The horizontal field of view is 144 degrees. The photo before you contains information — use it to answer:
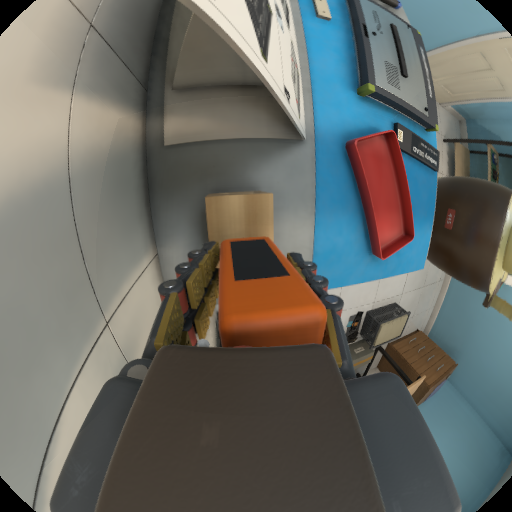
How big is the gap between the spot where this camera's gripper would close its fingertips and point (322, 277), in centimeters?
5.9

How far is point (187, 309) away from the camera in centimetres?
10.8

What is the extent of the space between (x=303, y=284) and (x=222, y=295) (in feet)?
0.12

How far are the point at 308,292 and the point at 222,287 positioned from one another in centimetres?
3.7

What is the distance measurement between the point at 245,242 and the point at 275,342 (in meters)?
0.09

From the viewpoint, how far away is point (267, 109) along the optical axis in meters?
0.23

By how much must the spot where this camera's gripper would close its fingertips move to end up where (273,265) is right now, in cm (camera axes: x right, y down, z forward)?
(1.1, -0.8, -6.2)

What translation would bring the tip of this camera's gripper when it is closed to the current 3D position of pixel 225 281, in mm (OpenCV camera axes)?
(-12, -2, -76)

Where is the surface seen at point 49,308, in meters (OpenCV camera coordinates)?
(-0.112, 0.029, 0.067)

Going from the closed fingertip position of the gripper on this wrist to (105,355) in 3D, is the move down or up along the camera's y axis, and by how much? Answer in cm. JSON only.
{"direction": "down", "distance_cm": 6.3}

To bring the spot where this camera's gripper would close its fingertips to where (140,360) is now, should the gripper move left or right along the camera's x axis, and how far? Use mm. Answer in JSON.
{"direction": "left", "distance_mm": 36}

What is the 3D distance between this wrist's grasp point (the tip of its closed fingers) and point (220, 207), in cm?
7.8

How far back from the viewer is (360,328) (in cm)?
164.8

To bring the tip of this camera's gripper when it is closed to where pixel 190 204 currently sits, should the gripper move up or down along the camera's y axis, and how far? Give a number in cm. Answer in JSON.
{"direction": "up", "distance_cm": 8.3}

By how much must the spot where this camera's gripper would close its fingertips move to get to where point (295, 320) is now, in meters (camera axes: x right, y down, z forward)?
(0.016, 0.009, -0.100)

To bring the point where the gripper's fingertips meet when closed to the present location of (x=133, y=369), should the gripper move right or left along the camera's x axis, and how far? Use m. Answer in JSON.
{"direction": "left", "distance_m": 0.036}

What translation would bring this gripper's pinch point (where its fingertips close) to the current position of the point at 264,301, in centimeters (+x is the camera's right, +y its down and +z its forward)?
(0.5, 0.4, -9.3)

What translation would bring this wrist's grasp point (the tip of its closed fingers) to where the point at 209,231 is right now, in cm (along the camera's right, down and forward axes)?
(-4.6, -3.9, 3.8)

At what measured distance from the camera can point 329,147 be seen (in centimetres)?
25.9

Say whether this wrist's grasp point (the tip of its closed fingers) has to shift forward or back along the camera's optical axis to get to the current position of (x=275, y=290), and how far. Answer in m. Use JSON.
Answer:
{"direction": "back", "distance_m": 0.086}
